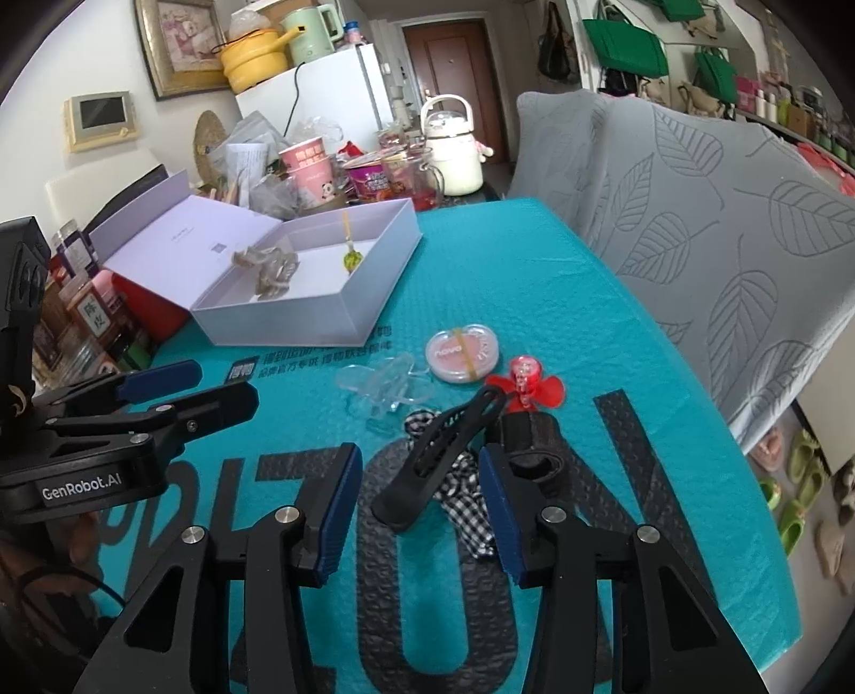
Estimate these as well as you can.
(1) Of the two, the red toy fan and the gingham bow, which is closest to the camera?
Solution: gingham bow
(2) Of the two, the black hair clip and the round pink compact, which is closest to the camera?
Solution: black hair clip
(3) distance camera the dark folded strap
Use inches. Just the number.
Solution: 6.0
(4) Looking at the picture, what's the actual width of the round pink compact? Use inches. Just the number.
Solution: 2.2
